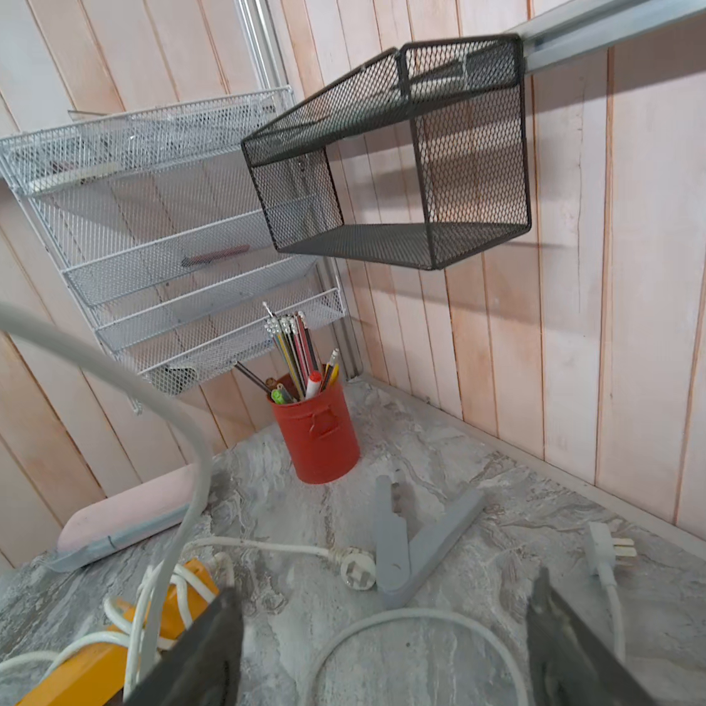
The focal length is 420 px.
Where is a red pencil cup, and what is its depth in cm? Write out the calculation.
Location: (314, 421)
Edge pixels: (309, 399), (337, 478)
Size in pixels = √((337 - 309)² + (478 - 399)²) = 84 px
Physical size ≈ 10.8 cm
Depth = focal length · physical size / size in pixels = 420 · 10.8 / 84 = 54.0 cm
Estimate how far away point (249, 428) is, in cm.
75.3
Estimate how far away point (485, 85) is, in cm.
30.0
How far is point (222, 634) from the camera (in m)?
0.08
